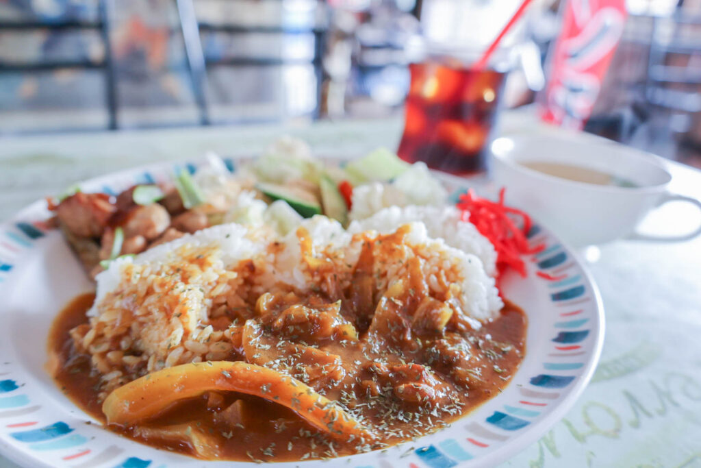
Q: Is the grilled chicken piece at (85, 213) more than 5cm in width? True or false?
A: False.
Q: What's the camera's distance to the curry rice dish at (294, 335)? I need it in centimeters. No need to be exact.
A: 23
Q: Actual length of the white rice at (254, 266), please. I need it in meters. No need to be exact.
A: 0.18
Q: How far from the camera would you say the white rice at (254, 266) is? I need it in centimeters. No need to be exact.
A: 27
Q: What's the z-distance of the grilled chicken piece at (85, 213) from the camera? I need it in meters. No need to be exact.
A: 0.29
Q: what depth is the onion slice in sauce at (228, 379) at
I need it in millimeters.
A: 204
